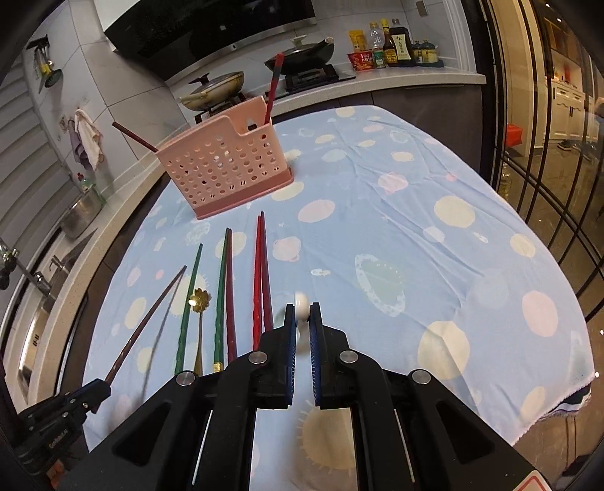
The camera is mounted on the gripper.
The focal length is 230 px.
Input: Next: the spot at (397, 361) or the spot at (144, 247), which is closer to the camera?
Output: spot at (397, 361)
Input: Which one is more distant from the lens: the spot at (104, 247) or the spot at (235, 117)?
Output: spot at (104, 247)
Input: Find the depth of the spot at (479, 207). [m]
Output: 0.216
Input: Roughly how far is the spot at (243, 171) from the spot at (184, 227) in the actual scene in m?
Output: 0.155
